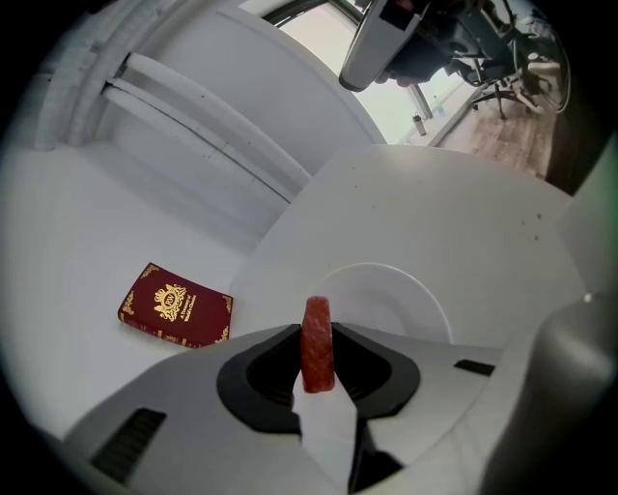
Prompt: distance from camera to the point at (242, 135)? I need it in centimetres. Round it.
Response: 53 centimetres

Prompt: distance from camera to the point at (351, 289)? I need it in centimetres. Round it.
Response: 14 centimetres

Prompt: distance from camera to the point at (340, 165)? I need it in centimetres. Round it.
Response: 30 centimetres

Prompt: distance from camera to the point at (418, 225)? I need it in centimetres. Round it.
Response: 12 centimetres

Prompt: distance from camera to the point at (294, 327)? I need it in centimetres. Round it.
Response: 10 centimetres

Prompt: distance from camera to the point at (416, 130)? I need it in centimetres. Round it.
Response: 103 centimetres

